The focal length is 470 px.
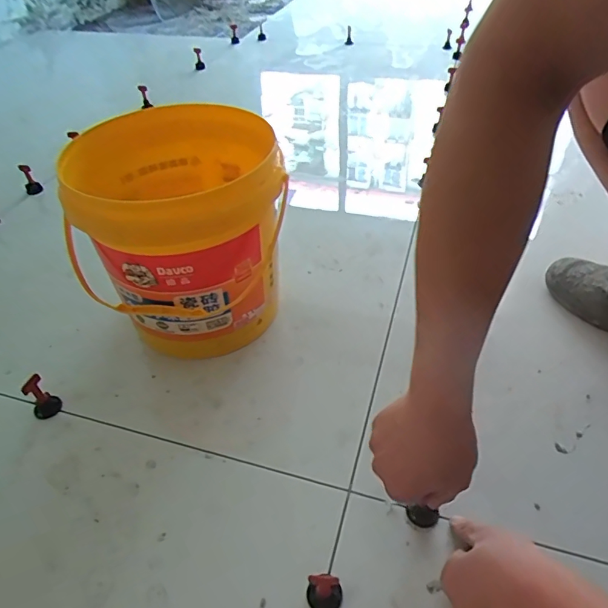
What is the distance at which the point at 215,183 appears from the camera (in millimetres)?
685

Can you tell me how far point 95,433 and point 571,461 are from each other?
1.693 ft

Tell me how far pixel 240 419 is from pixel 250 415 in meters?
0.01

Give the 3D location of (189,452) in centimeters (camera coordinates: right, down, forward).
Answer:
(-12.5, 16.2, 51.6)

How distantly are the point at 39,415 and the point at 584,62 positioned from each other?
1.984 ft

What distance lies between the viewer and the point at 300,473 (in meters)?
0.50

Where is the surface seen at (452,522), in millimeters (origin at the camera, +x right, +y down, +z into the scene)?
(138, 203, 438)

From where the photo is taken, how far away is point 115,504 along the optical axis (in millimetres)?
473

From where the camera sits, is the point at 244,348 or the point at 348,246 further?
the point at 348,246

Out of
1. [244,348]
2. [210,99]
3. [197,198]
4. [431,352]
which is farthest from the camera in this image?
[210,99]

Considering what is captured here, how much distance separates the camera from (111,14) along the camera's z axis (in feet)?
7.62

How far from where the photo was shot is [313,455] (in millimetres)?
510

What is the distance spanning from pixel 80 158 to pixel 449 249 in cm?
43.0

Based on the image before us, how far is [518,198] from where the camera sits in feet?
1.00

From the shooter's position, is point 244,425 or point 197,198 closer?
point 197,198

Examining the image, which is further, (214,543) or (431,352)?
(214,543)

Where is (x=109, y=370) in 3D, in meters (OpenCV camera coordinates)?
(-0.246, 0.085, 0.598)

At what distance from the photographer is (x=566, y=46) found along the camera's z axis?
0.24 m

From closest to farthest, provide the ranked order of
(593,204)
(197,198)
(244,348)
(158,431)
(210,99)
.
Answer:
(197,198) → (158,431) → (244,348) → (593,204) → (210,99)

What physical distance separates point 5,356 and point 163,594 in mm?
379

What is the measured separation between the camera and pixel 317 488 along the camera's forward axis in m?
0.48

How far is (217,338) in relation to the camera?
1.916 feet

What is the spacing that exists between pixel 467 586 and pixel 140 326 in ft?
1.46
